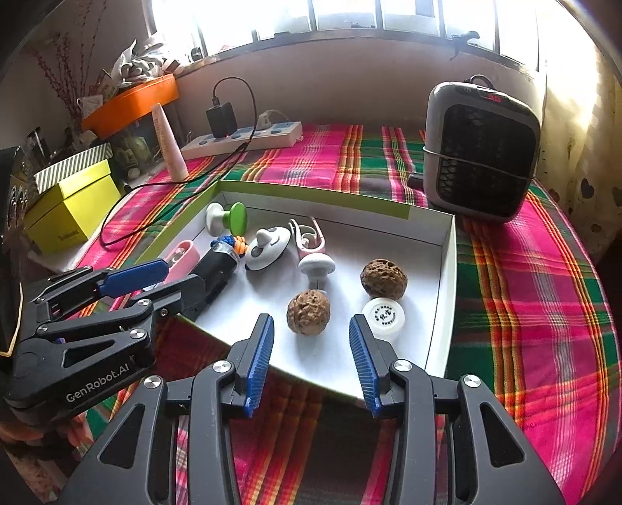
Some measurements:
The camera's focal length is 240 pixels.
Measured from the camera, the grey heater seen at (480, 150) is 15.2 cm away.
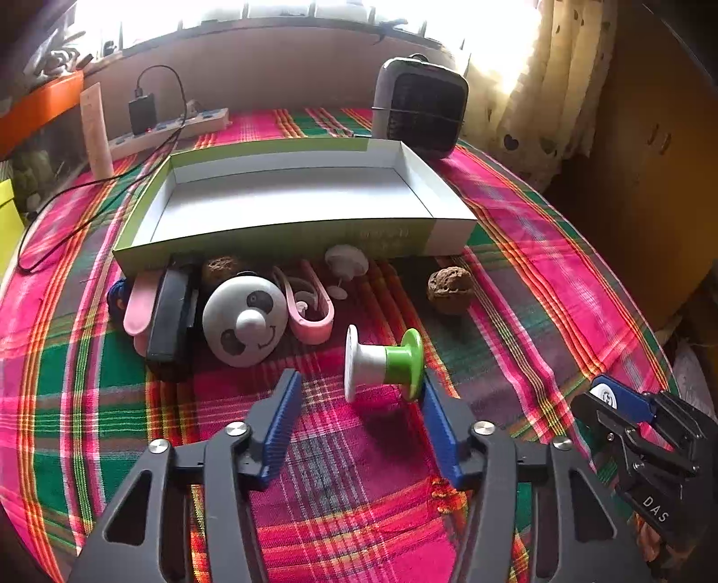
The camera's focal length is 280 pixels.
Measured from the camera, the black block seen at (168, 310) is 11.0 cm away.
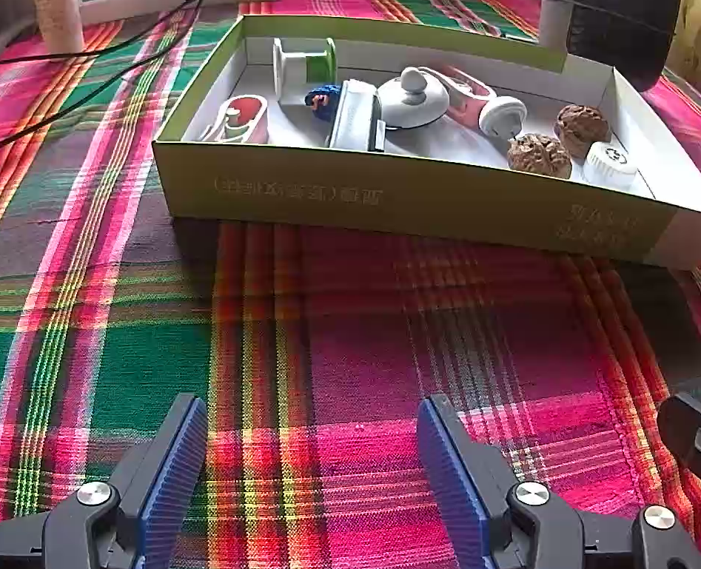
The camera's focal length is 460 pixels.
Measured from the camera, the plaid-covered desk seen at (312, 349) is 13.9 cm away.
